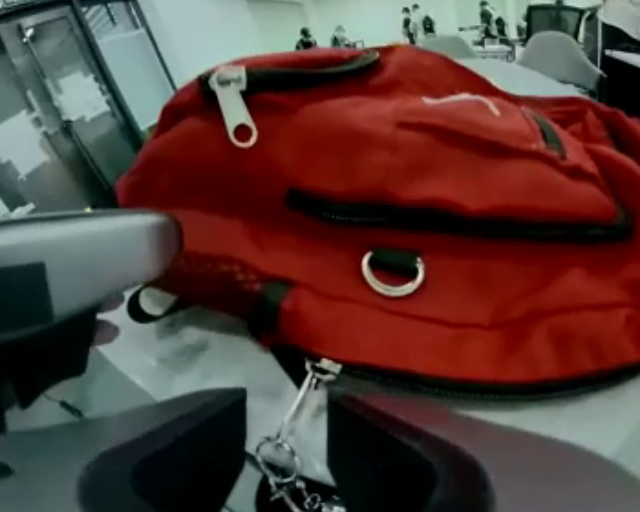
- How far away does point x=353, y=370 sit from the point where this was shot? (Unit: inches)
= 5.0
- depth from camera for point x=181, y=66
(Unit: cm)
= 275.8
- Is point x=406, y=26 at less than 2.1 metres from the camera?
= nope
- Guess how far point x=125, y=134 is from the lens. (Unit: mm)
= 2470
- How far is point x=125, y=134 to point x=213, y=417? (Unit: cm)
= 349.2
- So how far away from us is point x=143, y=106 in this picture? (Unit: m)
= 2.656
